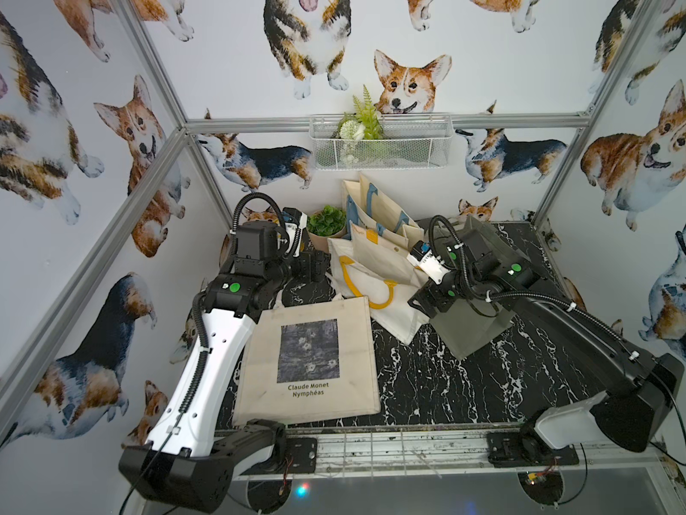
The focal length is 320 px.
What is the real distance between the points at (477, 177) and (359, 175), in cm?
41.7
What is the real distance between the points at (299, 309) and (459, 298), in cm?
50.6
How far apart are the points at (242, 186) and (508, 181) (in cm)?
94.5
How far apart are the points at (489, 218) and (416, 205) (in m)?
0.31
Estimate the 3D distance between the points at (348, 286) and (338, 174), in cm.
40.3
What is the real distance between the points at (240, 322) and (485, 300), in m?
0.38
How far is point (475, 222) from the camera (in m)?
0.85
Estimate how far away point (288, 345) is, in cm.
91.7
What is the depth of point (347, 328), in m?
0.93
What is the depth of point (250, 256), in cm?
51.9
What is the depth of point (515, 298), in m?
0.50
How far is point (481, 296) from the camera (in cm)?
54.2
